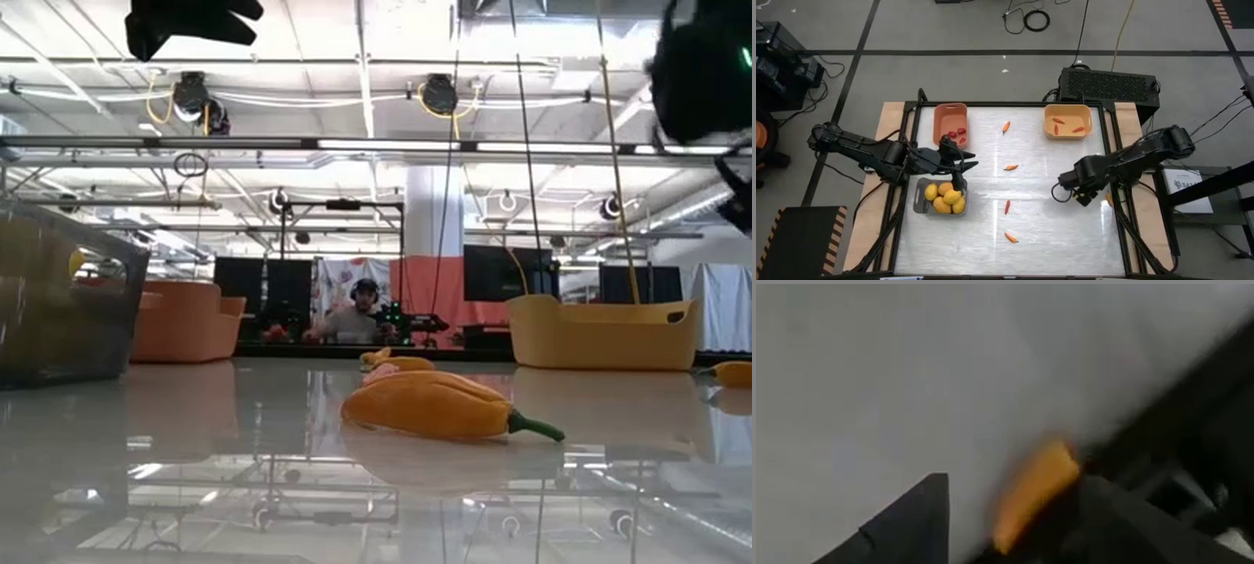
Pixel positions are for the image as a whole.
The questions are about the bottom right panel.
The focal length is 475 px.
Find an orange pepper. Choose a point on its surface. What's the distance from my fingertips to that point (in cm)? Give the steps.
Where the fingertips would meet: at (1020, 491), depth ≈ 10.9 cm
Orange pepper: at (1035, 491), depth ≈ 19.9 cm
Forward = object depth − fingertip depth = 19.9 − 10.9 = 9.0 cm
Right of the fingertips ≈ 1.5 cm
Down from the fingertips ≈ 1.5 cm
Straight-line distance = √(forward² + right² + down²) = √(9.0² + 1.5² + 1.5²) = 9.2 cm
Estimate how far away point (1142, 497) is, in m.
0.20
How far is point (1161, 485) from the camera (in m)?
0.20
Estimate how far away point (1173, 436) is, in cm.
17.7
